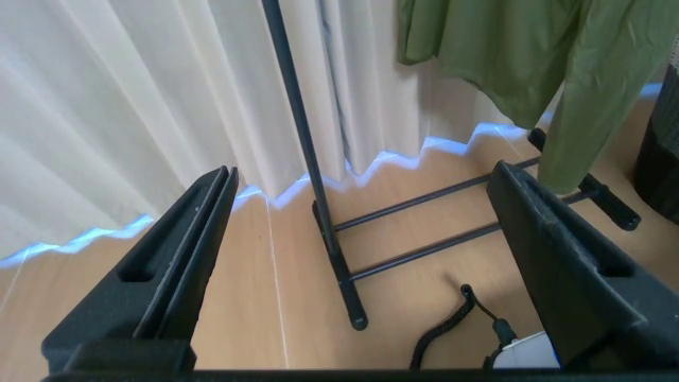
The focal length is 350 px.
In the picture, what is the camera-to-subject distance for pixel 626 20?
429 millimetres

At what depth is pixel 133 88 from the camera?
776mm

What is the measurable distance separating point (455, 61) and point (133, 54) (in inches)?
25.76

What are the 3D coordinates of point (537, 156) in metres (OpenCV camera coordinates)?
(0.627, -0.111, 1.064)

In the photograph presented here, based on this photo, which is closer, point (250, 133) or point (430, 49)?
point (430, 49)

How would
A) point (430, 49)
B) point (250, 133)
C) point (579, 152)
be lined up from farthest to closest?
point (250, 133) → point (430, 49) → point (579, 152)

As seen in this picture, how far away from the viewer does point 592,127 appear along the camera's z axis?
526 mm

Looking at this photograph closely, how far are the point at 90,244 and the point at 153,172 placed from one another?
0.386m

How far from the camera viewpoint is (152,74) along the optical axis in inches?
29.00

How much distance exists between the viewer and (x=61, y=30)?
673 millimetres

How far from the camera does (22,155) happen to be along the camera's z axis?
812 mm

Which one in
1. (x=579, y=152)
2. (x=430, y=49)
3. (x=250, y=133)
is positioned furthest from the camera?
(x=250, y=133)

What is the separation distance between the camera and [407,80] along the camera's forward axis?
2.975 feet

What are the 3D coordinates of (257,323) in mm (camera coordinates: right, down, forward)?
(-197, 327, 855)

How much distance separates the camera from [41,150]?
0.812m

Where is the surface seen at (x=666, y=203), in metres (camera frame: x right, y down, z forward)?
(0.838, 0.028, 0.861)

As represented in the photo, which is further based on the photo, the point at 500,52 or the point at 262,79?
the point at 262,79

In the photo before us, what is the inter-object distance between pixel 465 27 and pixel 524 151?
625mm

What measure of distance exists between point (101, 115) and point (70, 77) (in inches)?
3.85

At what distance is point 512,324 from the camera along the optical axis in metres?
0.771

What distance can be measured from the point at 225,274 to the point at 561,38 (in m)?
0.913

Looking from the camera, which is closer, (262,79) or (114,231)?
(262,79)

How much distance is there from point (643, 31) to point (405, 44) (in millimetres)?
420
